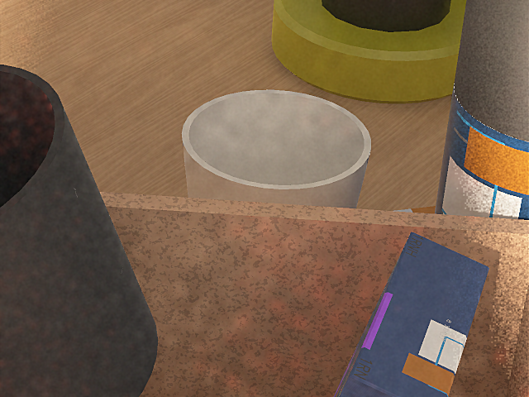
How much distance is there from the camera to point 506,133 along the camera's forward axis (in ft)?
1.762

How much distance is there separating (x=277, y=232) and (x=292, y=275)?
2.1 centimetres

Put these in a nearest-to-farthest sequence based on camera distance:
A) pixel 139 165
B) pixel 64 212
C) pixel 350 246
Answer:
pixel 64 212 → pixel 350 246 → pixel 139 165

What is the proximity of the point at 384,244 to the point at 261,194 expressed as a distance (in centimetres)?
6.3

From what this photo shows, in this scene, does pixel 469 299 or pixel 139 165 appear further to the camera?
pixel 139 165

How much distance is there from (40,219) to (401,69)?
45.7 centimetres

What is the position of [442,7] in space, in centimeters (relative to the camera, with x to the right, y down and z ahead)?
(10.7, -11.5, 86.5)

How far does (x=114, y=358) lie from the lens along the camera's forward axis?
1.498 feet

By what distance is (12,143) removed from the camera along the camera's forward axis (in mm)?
475

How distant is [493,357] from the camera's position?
570 mm

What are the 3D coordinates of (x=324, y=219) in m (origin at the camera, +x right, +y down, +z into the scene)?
(0.022, 0.008, 0.537)

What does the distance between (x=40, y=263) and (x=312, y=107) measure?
24.7 centimetres

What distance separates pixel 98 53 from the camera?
0.886m

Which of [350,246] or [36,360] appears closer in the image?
[36,360]

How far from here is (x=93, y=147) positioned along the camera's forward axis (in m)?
0.795

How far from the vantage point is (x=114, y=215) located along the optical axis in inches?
21.20

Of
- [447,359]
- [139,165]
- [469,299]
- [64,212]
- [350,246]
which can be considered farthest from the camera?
[139,165]

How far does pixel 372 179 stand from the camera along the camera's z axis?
784 mm

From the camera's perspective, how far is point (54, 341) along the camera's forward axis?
1.422 ft

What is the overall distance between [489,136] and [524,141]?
0.014m

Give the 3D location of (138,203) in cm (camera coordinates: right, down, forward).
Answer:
(-4.7, 0.2, 53.9)

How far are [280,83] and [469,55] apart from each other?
0.334 meters

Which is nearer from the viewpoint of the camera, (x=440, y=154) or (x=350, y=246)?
(x=350, y=246)
